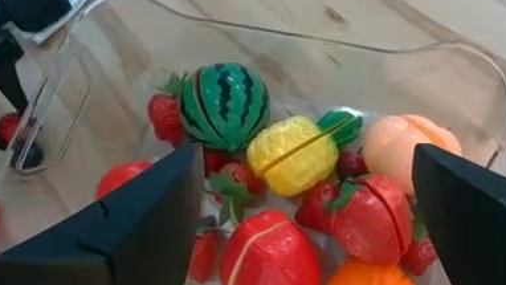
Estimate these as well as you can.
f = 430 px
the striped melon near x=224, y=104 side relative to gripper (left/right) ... left
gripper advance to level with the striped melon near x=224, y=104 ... 16.0 centimeters
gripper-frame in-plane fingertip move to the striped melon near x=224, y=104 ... left: 4.6 centimeters, down: 5.1 centimeters
